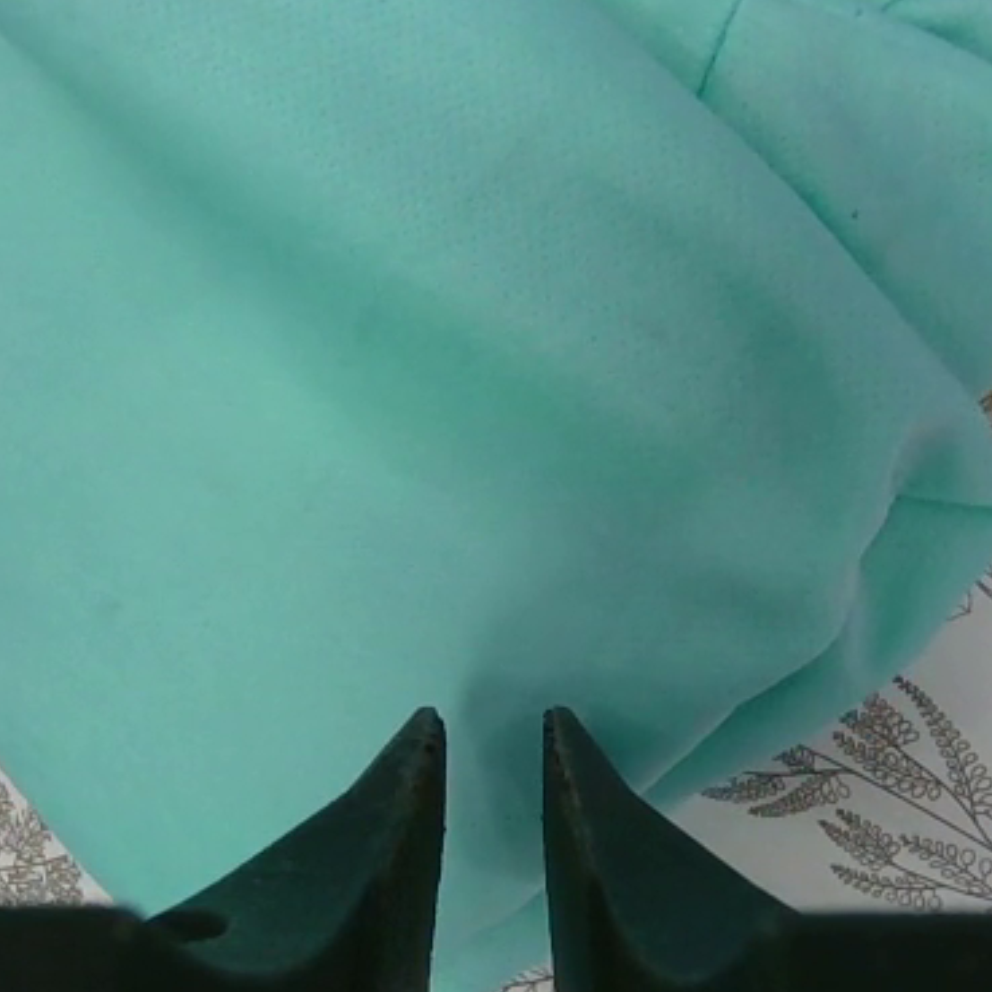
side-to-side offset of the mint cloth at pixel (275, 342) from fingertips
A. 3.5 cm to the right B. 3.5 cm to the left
B.

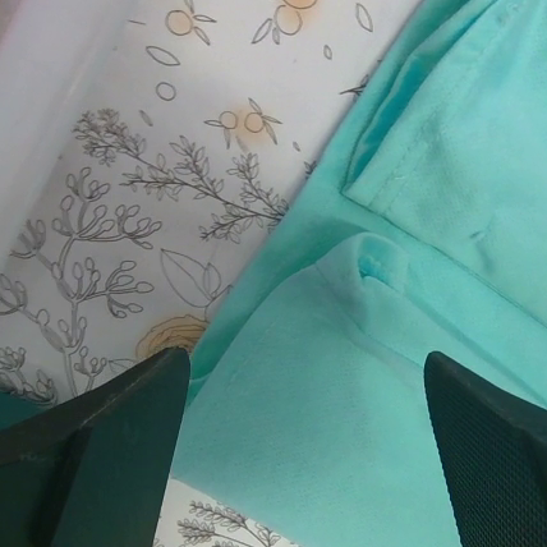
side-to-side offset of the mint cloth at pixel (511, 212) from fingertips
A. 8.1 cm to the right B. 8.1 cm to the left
A.

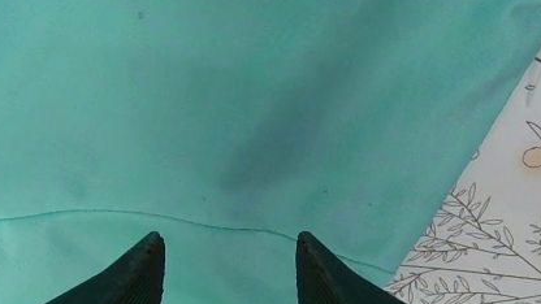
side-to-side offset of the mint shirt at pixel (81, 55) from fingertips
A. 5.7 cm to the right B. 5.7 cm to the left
B.

